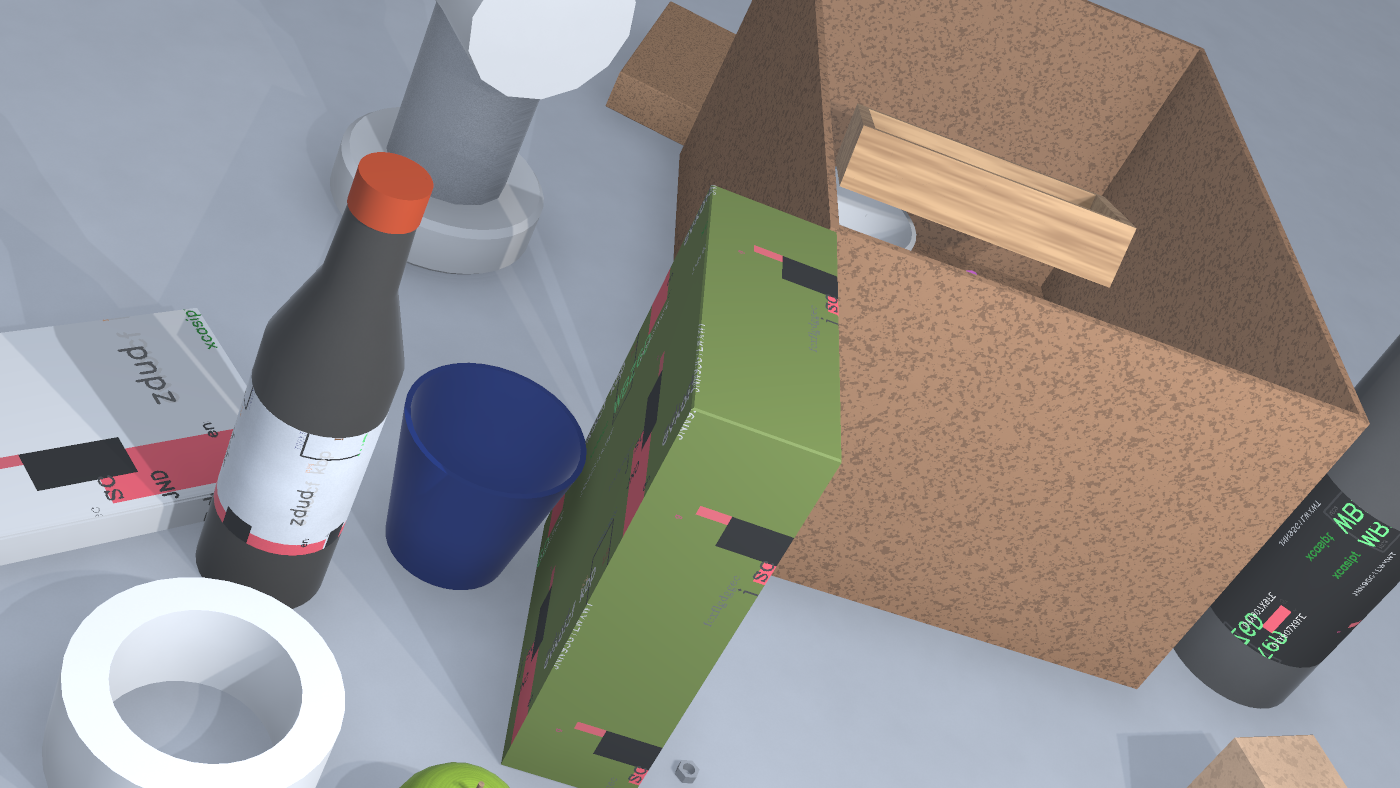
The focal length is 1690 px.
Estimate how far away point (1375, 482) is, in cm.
91.3
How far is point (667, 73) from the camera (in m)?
1.243
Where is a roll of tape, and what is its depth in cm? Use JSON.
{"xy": [201, 650], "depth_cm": 72.1}
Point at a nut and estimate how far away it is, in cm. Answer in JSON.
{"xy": [689, 768], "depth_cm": 80.5}
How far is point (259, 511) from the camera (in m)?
0.737
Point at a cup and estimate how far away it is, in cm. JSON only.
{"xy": [487, 450], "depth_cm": 86.0}
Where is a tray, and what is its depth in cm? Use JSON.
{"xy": [983, 195], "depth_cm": 99.5}
